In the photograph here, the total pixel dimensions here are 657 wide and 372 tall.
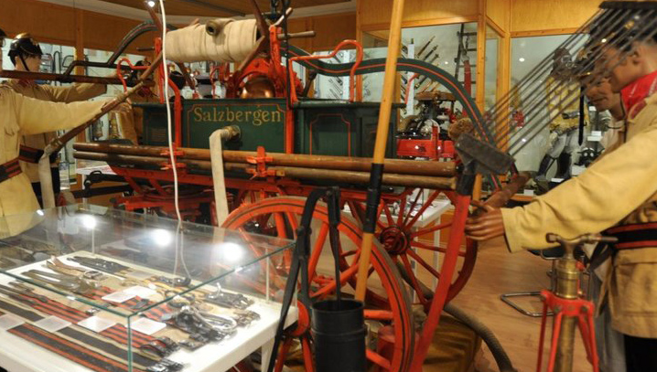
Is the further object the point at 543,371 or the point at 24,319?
the point at 543,371

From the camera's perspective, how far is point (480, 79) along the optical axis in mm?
5815

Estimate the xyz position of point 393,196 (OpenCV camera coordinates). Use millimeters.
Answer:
(332, 52, 2867)

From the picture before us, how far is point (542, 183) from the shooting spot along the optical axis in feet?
18.2

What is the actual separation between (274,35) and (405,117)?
1909 millimetres

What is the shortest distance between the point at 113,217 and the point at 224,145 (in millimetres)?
747

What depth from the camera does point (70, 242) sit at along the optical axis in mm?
2219

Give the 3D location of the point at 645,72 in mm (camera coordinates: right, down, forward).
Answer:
(963, -348, 1775)

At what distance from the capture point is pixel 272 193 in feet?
11.1

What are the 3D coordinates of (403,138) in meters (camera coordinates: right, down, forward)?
(0.46, -0.30, 3.47)

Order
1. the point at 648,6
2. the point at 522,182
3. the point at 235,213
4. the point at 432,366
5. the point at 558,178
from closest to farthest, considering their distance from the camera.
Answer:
the point at 648,6 → the point at 522,182 → the point at 235,213 → the point at 432,366 → the point at 558,178

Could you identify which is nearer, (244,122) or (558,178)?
(244,122)

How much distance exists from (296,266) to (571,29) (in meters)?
5.39

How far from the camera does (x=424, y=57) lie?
19.9 feet

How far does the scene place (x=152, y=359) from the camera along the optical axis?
1.51 metres

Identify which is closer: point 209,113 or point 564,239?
point 564,239

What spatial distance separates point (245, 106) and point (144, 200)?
137 centimetres

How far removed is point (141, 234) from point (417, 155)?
1.70 metres

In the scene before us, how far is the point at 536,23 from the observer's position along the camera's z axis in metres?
6.24

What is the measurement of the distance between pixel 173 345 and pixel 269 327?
344 mm

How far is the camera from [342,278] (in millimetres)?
2578

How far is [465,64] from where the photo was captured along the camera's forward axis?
5810 mm

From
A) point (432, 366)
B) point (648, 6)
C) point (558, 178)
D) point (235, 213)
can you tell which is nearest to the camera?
point (648, 6)
